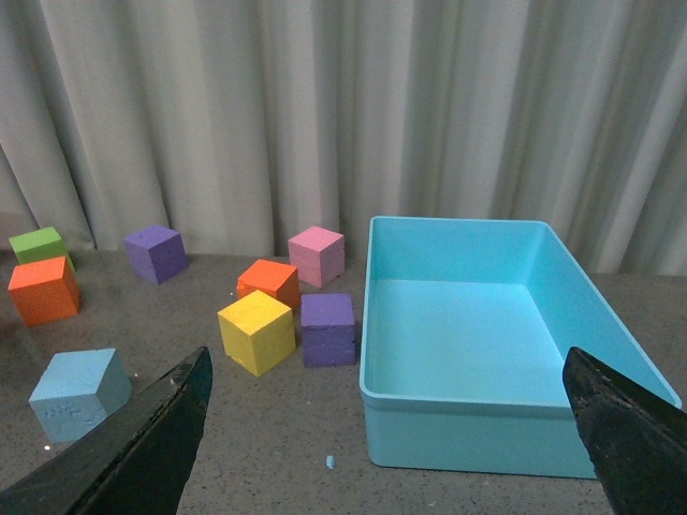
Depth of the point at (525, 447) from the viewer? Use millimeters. 342
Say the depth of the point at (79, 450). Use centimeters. 6.7
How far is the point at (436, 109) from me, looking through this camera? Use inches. 24.9
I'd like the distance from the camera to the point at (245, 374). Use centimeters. 47.9
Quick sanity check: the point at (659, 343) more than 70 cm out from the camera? No
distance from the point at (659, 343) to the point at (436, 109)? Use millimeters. 429
